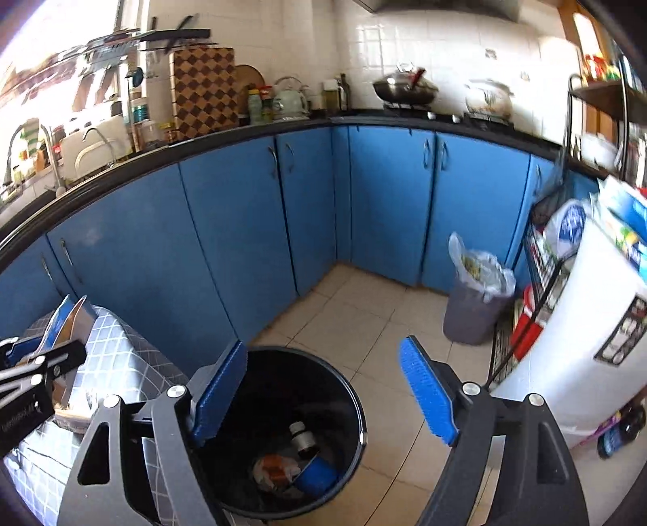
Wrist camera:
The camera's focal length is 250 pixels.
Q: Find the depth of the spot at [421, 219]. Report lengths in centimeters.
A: 96.7 centimeters
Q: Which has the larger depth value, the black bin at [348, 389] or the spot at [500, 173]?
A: the spot at [500, 173]
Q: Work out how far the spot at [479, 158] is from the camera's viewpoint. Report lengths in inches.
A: 27.6 inches
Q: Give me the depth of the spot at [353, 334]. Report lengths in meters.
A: 1.001 meters
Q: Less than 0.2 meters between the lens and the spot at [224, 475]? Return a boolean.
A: false
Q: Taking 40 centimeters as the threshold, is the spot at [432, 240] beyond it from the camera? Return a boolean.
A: true
